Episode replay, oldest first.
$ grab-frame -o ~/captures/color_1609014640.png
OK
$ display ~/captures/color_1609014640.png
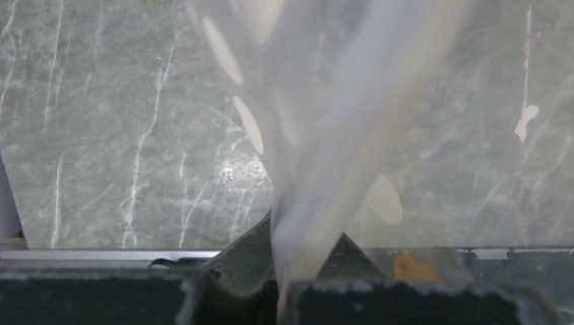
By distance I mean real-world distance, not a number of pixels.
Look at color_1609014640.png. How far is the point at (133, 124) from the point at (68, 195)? 11.1 cm
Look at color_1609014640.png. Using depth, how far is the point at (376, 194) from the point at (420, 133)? 7.0 cm
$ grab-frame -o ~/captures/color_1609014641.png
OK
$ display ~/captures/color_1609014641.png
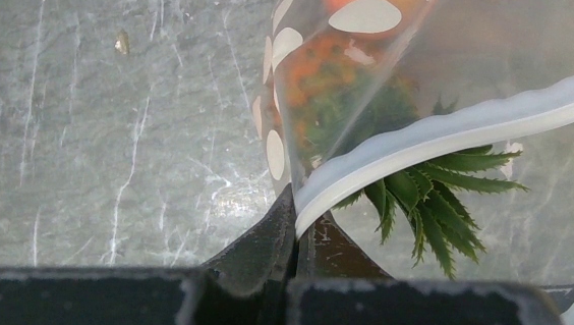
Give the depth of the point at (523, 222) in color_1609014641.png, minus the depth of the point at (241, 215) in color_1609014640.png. -7.4 cm
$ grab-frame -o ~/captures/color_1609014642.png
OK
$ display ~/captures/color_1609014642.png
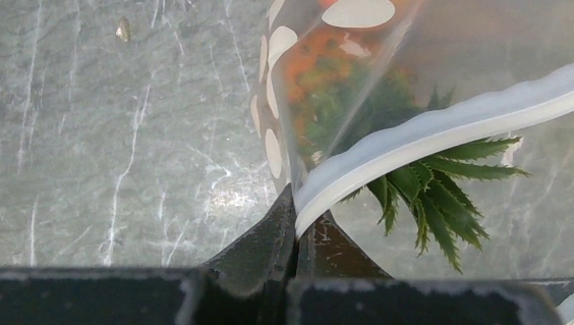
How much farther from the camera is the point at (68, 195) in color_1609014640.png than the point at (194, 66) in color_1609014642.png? 9.1 cm
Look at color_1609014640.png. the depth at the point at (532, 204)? 38.2 cm
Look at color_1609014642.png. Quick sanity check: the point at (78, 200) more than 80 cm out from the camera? nope
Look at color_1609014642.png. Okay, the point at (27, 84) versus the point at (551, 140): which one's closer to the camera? the point at (551, 140)
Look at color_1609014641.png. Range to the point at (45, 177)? 43.4 cm
